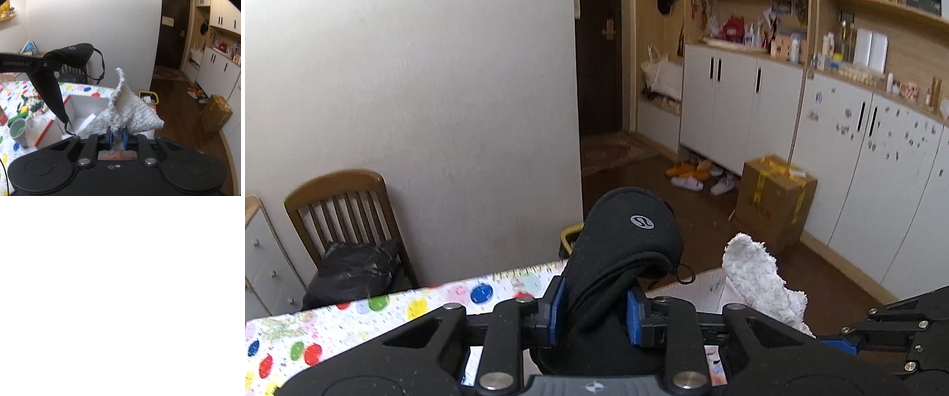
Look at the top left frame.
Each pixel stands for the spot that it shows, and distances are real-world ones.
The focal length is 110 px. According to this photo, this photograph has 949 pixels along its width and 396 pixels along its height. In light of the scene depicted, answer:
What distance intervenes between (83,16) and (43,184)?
4.159ft

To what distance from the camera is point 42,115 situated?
0.402m

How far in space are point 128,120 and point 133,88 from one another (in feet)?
4.109

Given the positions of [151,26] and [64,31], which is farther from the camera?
[64,31]

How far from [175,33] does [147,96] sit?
80.52 inches

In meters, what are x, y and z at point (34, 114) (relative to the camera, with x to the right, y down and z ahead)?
(-0.371, 0.050, 0.392)

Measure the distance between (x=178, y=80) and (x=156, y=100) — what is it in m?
1.441

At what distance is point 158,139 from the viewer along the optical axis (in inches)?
3.36

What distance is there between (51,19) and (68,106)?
1.241 meters

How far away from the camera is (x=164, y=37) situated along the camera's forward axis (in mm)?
2196

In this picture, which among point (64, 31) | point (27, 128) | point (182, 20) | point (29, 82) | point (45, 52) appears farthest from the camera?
point (182, 20)

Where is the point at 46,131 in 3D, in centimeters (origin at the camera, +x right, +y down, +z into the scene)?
(-17.7, 7.0, 23.0)

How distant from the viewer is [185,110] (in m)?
1.525

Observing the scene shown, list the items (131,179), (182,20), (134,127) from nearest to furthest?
1. (131,179)
2. (134,127)
3. (182,20)

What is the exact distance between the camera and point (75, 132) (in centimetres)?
35.0

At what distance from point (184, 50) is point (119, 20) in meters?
2.261

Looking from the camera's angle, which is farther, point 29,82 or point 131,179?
point 29,82

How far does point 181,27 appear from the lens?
1940mm

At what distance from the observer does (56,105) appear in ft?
0.578

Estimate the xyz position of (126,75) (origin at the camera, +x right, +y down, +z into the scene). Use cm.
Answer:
(9.7, -31.6, 126.4)

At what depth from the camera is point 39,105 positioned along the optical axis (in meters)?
0.418

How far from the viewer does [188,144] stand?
1.069m

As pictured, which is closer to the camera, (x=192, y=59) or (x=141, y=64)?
(x=141, y=64)
